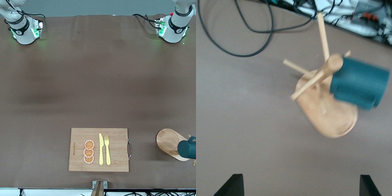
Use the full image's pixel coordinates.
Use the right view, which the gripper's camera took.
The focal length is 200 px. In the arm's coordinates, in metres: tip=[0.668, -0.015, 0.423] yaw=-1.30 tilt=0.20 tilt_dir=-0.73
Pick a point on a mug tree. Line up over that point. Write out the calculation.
Mug tree: at (332, 118)
Going straight down, the gripper lands at: (287, 135)
Error right in the image ≈ 0.136 m
Error up in the image ≈ 0.049 m
Image right, in the arm's axes = (cos(yaw), sin(yaw)) = (cos(-1.30), sin(-1.30)) = (0.267, -0.964)
Image up, in the arm's axes = (-sin(yaw), cos(yaw)) = (0.964, 0.267)
Move = error right × image right + error up × image up = 0.136 × (0.267, -0.964) + 0.049 × (0.964, 0.267) = (0.084, -0.118) m
New position = tip + move = (0.668, -0.015) + (0.084, -0.118) = (0.752, -0.133) m
Length of the move = √(0.084² + (-0.118)²) = 0.145 m
Lined up before the move (within 0.02 m)? 0.145 ≥ 0.02, so no
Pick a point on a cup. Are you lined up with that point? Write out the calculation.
Cup: at (359, 82)
Going straight down, the gripper lands at: (287, 135)
Error right in the image ≈ 0.123 m
Error up in the image ≈ 0.116 m
Image right, in the arm's axes = (cos(yaw), sin(yaw)) = (cos(-1.30), sin(-1.30)) = (0.267, -0.964)
Image up, in the arm's axes = (-sin(yaw), cos(yaw)) = (0.964, 0.267)
Move = error right × image right + error up × image up = 0.123 × (0.267, -0.964) + 0.116 × (0.964, 0.267) = (0.145, -0.088) m
New position = tip + move = (0.668, -0.015) + (0.145, -0.088) = (0.813, -0.103) m
Length of the move = √(0.145² + (-0.088)²) = 0.170 m
Lined up (within 0.02 m)? 0.170 ≥ 0.02, so no
